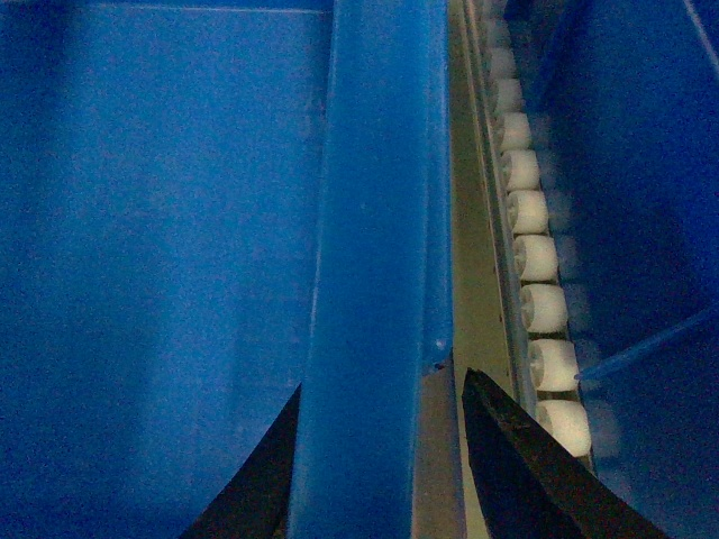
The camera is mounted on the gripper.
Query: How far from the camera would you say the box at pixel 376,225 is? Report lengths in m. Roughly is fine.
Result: I'd say 0.07m.
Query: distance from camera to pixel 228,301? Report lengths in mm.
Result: Depth: 216mm.
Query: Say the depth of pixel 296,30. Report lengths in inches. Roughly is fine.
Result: It's 10in away.
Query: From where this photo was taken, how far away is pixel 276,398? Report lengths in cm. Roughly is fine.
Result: It's about 21cm away.
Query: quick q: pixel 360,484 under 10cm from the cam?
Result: yep
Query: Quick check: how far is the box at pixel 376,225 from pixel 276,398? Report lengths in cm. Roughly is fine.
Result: Just about 16cm.
